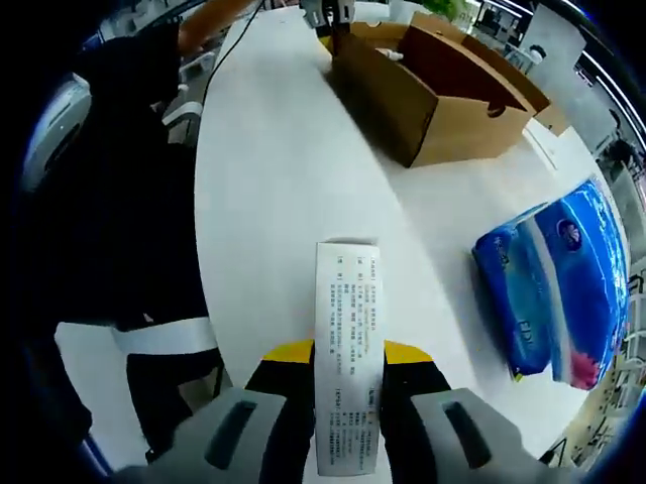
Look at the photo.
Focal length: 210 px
**The box seen at [434, 96] and the white table seen at [273, 202]: which one is nearer to the camera?**
The box.

**Which one's nearer, the surface at [267, 211] or the surface at [322, 274]?**
The surface at [322, 274].

**How far away from the viewer does the surface at [365, 397] sit in metres? No need to be exact.**
0.08 metres.

**If I drew a straight line from the white table seen at [273, 202] to the box seen at [434, 96], how long would it be in metres? No need to be exact.**
0.17 metres.

**The surface at [392, 122] or the surface at [310, 282]: which one is farther away from the camera?**
The surface at [392, 122].

**What distance is the surface at [384, 89] from the camera at in metres? No need to be exact.**
0.18 metres.

